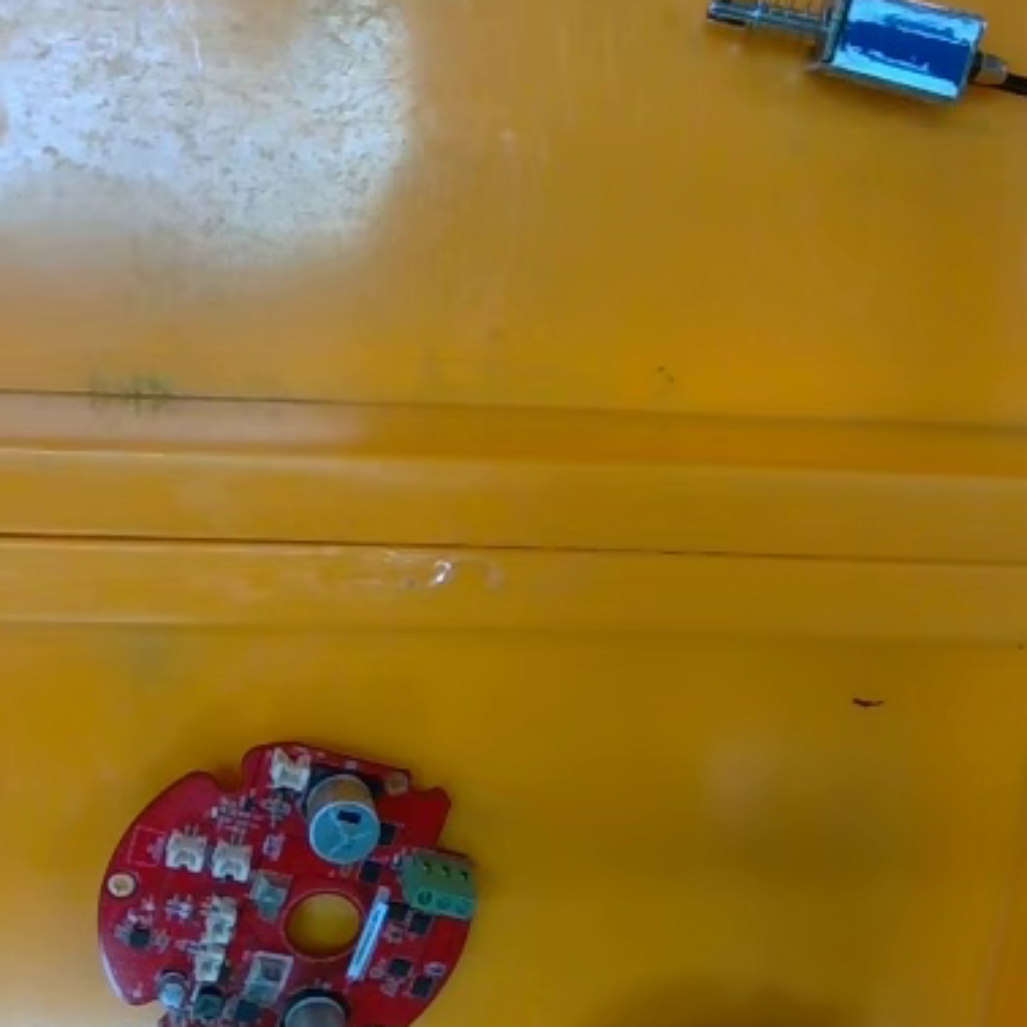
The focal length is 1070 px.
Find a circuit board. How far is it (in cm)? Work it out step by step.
Location: (205, 900)
Edge pixels: (103, 961), (451, 853)
Span in pixels = √((451 − 103)² + (961 − 853)²) = 364 px
Actual span ≈ 8.9 cm
Distance = focal length × actual span ÷ span in pixels = 1070 × 8.9 ÷ 364 = 26.2 cm
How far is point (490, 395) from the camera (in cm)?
24.1
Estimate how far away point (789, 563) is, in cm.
18.9
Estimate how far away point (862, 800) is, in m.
0.28
